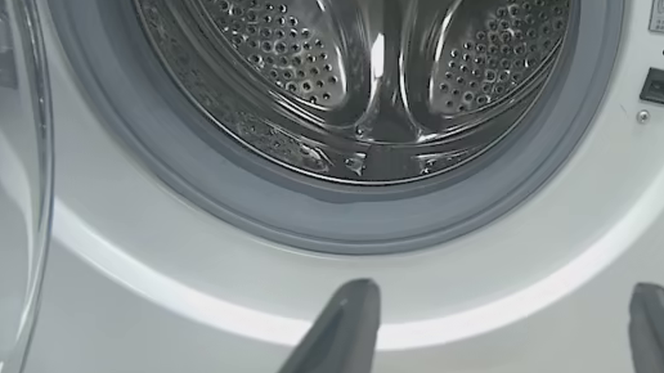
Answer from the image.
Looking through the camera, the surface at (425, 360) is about 488 millimeters away.
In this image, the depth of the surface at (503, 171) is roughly 417 millimeters.
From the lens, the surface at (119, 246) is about 491 millimeters away.
